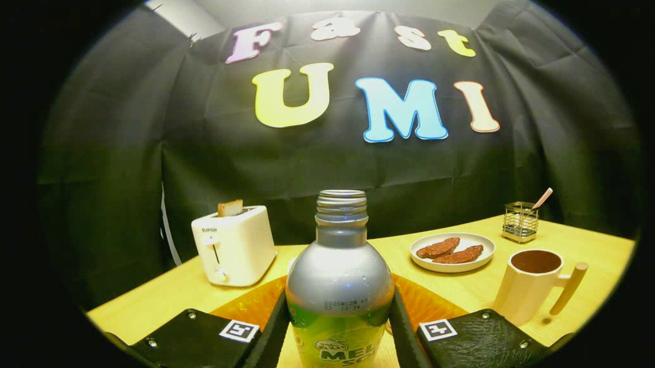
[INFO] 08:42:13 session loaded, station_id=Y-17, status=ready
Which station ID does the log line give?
The station ID is Y-17.
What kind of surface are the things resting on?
A light yellow, wood-like tabletop.
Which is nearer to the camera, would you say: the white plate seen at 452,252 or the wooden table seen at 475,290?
the wooden table
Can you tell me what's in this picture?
A gripper holds an open silver and green bottle over a table with a white toaster, a plate of brown food, a mug and a small wire basket, in front of a dark curtain with colourful letters reading "Fast UMI".
